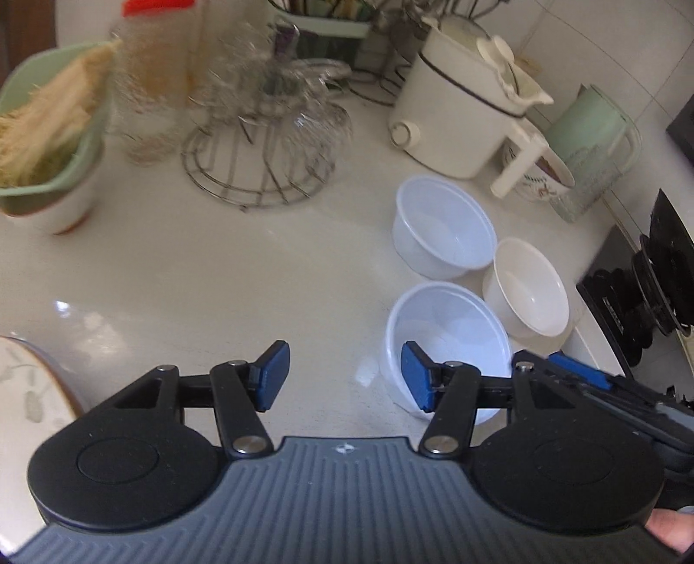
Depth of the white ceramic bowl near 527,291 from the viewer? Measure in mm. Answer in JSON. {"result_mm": 358}
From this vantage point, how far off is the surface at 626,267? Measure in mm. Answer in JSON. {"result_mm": 529}
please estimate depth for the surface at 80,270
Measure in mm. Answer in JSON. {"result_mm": 211}
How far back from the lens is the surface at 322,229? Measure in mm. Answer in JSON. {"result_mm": 316}
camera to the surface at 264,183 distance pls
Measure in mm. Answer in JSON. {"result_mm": 322}
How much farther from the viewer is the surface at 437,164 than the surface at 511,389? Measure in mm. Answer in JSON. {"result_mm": 338}
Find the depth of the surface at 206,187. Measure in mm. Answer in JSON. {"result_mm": 298}
